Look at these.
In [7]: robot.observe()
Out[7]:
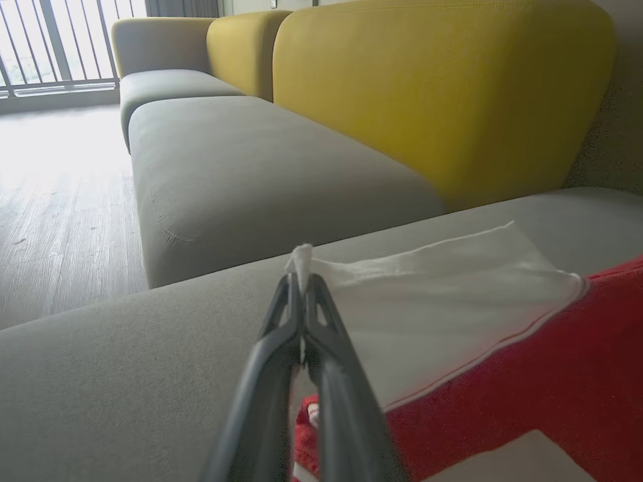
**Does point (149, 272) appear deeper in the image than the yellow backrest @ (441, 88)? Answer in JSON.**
{"value": false}

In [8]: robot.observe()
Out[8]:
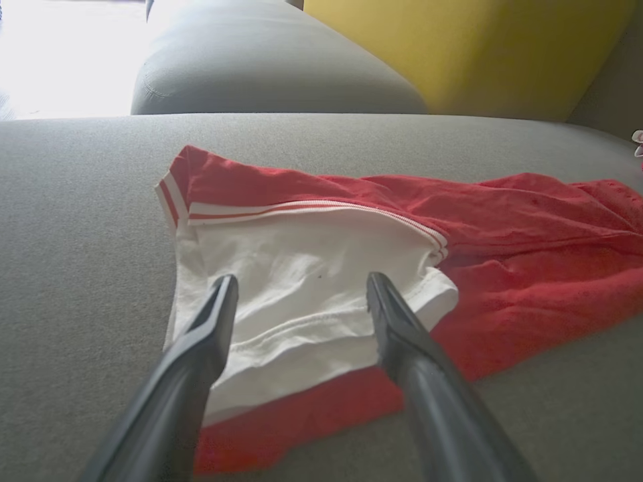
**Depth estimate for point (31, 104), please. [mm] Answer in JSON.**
{"value_mm": 1133}

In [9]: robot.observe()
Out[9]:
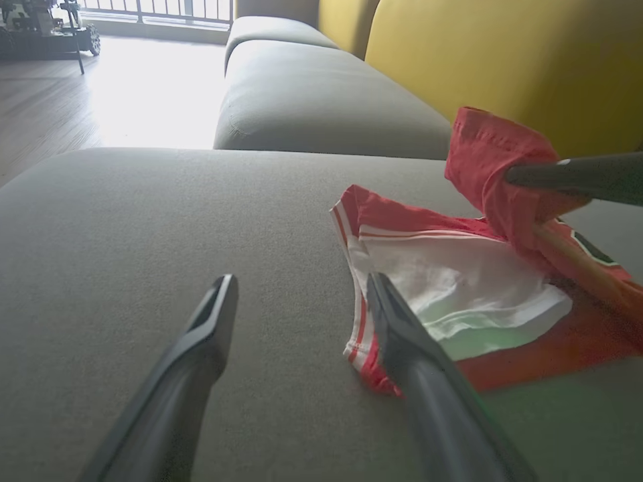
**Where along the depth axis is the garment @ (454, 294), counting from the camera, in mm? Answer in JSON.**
{"value_mm": 248}

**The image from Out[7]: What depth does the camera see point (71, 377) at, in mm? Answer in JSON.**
{"value_mm": 246}

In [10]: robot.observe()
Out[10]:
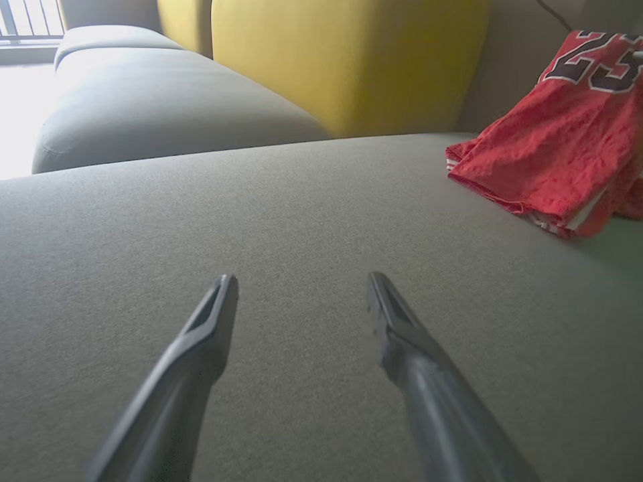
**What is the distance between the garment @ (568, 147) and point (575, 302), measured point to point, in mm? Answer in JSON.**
{"value_mm": 183}

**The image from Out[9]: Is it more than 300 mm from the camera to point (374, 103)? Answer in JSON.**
{"value": true}

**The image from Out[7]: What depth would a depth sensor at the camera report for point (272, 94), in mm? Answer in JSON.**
{"value_mm": 1535}

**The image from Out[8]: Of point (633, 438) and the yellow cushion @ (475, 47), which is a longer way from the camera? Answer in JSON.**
{"value": "yellow cushion @ (475, 47)"}

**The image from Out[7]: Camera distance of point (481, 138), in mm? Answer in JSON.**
{"value_mm": 652}

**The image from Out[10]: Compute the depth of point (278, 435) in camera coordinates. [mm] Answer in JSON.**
{"value_mm": 164}

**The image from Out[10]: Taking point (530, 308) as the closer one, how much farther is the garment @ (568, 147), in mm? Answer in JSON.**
{"value_mm": 101}

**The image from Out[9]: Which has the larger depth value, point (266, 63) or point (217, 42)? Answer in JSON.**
{"value": "point (217, 42)"}

